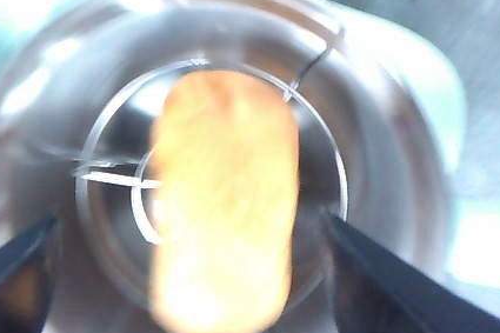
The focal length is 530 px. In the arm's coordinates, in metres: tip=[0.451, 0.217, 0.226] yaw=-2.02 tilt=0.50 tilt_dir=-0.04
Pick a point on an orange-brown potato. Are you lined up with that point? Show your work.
Orange-brown potato: pixel (226, 128)
Spot straight below the gripper: (228, 204)
Error right in the picture ≈ -0.001 m
Error up in the picture ≈ 0.026 m
Picture right, in the arm's axes = (cos(yaw), sin(yaw)) = (cos(-2.02), sin(-2.02)) = (-0.434, -0.901)
Picture up, in the arm's axes = (-sin(yaw), cos(yaw)) = (0.901, -0.434)
Move = error right * picture right + error up * picture up = -0.001 * (-0.434, -0.901) + 0.026 * (0.901, -0.434) = (0.024, -0.010) m
New position = tip + move = (0.451, 0.217) + (0.024, -0.010) = (0.475, 0.207) m
Distance to move = sqrt(0.024^2 + (-0.010)^2) = 0.026 m
Lined up (within 0.02 m)? 0.026 >= 0.02, so no
